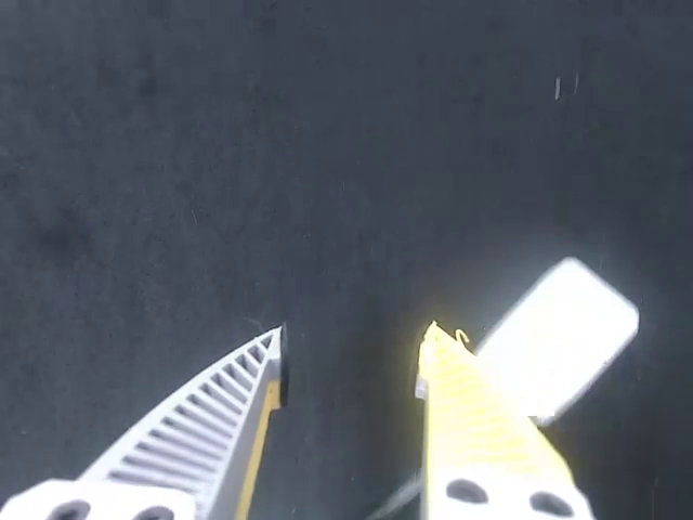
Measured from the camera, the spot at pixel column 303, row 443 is 0.161 meters away.
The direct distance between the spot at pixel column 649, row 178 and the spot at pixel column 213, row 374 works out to 0.178 meters.
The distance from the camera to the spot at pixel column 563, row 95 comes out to 0.202 meters.
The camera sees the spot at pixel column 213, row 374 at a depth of 0.099 meters.
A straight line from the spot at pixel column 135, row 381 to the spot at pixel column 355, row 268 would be 0.085 meters long.
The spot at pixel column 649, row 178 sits 0.188 meters from the camera.
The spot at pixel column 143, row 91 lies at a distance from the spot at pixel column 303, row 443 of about 0.153 meters.
